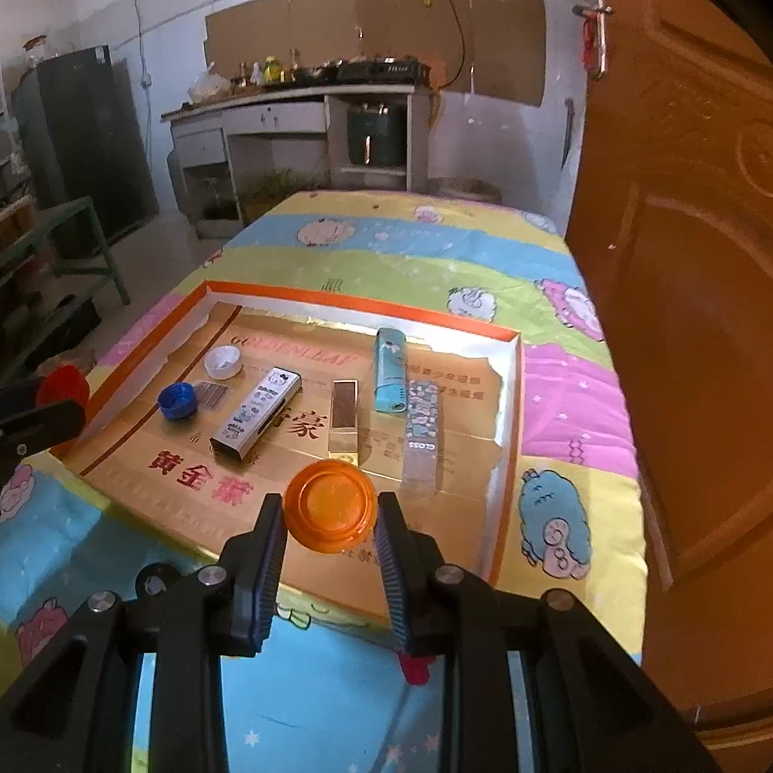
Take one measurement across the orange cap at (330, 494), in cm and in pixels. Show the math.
Physical span ≈ 3.1 cm
Opposite edges: (330, 459), (330, 552)
Span in pixels = 552 - 459 = 93 px
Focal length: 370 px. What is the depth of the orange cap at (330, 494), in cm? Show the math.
Distance from the camera = focal length * physical span / span in pixels = 370 * 3.1 / 93 = 12.3 cm
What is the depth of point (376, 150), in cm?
126.4
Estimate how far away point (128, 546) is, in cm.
20.5
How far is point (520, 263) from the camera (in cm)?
40.5
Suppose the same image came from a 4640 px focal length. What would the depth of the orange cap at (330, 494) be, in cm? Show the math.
Distance from the camera = focal length * physical span / span in pixels = 4640 * 3.1 / 93 = 154.7 cm
